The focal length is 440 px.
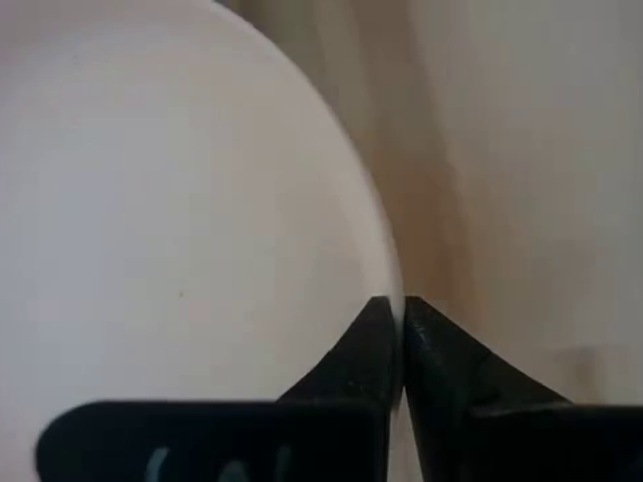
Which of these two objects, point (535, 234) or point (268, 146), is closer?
point (268, 146)

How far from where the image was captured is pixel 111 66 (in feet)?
0.474

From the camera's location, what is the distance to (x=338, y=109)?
0.201 m

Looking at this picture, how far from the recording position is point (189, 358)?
14.9 cm

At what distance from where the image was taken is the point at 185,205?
0.144 meters

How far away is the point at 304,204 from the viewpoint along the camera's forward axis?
0.129 m

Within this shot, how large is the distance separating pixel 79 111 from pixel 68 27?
2.5 cm

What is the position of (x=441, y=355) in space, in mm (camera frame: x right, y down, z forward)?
(21, 20, 72)

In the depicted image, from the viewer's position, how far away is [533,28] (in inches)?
6.71

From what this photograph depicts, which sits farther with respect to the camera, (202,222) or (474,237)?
(474,237)

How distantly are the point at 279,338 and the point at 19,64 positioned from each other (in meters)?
0.123

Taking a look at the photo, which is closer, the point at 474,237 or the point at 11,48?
the point at 11,48

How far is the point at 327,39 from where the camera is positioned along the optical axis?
0.657 feet

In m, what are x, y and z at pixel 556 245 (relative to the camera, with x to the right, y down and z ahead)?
(0.099, 0.002, 0.173)

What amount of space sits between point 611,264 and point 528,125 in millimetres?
67

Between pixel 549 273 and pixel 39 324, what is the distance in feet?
0.650

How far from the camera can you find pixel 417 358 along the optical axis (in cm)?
8.4

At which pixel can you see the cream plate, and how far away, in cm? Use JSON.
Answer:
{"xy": [161, 228], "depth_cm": 14.8}
